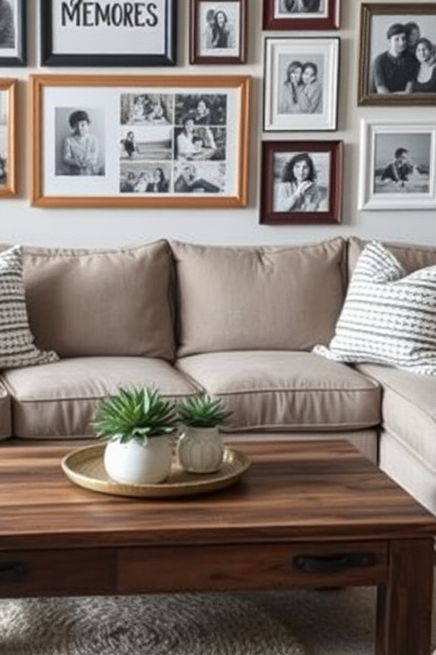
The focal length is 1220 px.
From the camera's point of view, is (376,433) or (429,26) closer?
(376,433)

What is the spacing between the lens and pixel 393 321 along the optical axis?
4.17 metres

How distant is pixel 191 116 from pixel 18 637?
96.3 inches

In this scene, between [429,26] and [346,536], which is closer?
[346,536]

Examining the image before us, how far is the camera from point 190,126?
4.83 metres

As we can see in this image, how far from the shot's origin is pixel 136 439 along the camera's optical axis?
116 inches

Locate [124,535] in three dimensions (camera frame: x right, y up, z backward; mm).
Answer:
(-212, -467, -2750)

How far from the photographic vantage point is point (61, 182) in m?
4.79

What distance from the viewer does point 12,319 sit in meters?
4.11

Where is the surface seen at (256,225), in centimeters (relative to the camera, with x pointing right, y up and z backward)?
(15, 42, -495)

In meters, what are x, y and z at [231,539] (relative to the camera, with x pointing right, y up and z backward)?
(0.03, -0.48, -2.79)

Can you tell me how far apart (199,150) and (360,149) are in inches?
26.0

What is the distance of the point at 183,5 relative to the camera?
187 inches

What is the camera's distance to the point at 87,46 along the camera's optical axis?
4.72m

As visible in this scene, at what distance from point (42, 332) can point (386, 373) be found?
1.21 meters

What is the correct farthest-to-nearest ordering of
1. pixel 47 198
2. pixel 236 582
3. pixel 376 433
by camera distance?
pixel 47 198 → pixel 376 433 → pixel 236 582

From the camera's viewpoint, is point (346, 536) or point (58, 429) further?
point (58, 429)

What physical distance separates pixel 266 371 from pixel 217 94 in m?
1.35

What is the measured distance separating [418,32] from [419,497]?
2.05 m

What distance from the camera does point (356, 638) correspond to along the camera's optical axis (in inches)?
122

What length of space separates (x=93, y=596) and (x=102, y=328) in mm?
1462

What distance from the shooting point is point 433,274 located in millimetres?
4236

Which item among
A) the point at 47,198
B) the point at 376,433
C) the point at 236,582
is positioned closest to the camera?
the point at 236,582
